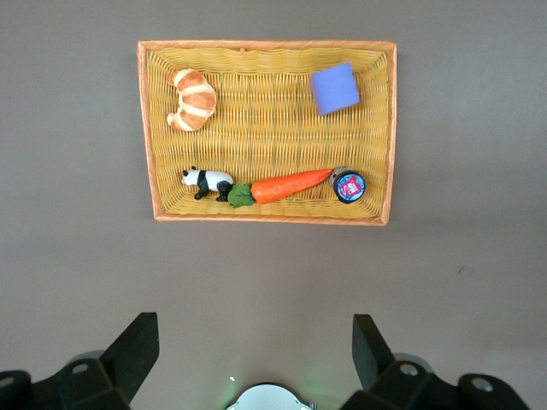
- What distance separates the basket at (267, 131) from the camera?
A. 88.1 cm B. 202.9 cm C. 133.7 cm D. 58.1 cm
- D
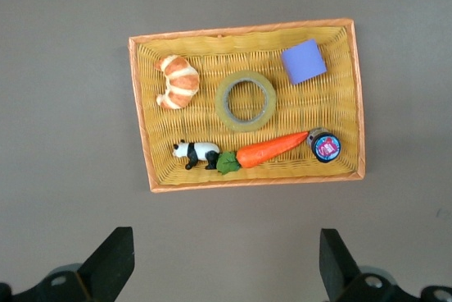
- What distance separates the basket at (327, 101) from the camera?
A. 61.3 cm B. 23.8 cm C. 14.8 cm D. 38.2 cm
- A
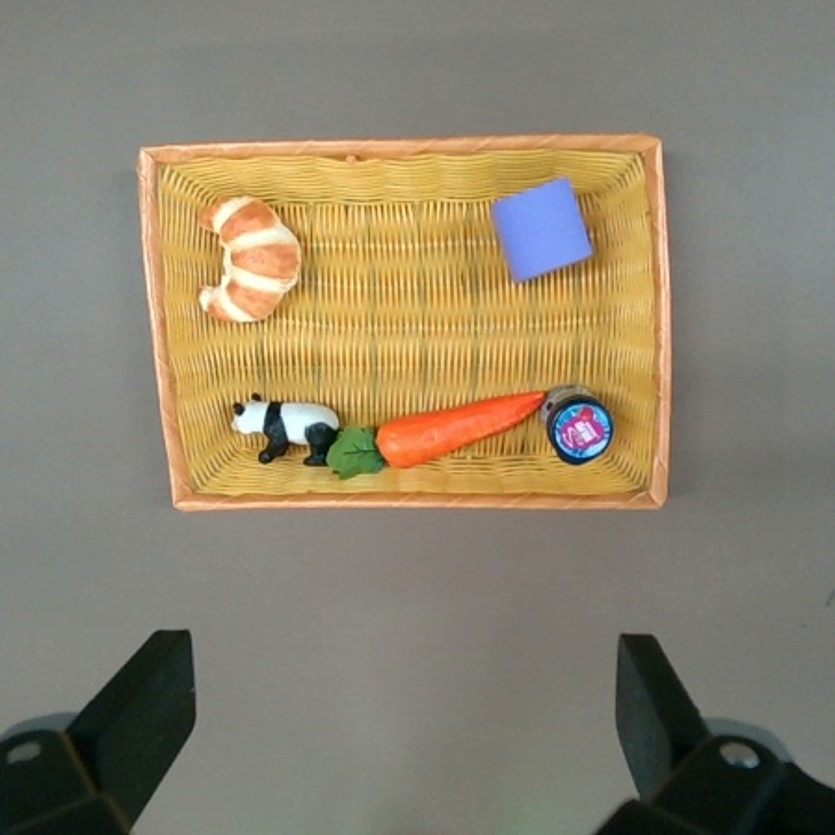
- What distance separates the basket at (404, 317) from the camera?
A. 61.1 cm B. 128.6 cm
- A
